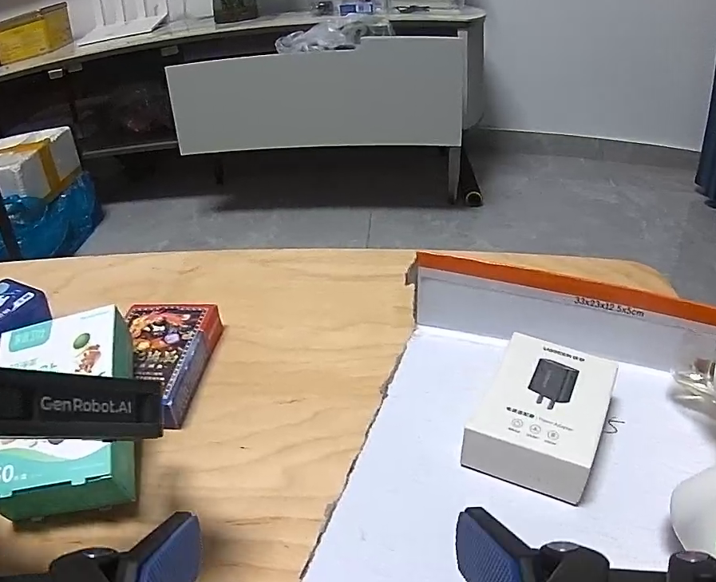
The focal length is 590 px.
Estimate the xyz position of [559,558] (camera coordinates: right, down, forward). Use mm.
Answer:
(34, 43, 88)

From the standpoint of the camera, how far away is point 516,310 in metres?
0.32

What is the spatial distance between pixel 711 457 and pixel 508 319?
0.443ft

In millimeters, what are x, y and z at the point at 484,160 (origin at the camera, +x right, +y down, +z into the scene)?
(349, -367, 1606)

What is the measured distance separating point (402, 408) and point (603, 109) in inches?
61.88

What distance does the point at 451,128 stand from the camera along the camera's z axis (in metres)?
1.19

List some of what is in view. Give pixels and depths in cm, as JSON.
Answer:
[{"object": "orange-rimmed white tray", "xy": [405, 538], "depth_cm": 22.7}, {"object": "TV cabinet", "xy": [317, 99], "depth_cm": 116.6}, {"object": "white adapter box", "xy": [540, 418], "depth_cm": 24.5}]

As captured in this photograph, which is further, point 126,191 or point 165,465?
point 126,191

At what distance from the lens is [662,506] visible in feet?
0.76

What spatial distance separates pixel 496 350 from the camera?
1.069ft

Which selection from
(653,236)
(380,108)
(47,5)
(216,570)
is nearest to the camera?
(216,570)

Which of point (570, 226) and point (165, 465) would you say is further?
point (570, 226)

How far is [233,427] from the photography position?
29.0 centimetres

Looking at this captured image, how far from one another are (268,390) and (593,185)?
140.5 centimetres

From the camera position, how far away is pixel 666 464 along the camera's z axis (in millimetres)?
251

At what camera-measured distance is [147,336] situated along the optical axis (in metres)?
0.33

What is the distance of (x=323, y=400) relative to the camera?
0.30m

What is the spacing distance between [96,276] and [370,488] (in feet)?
0.96
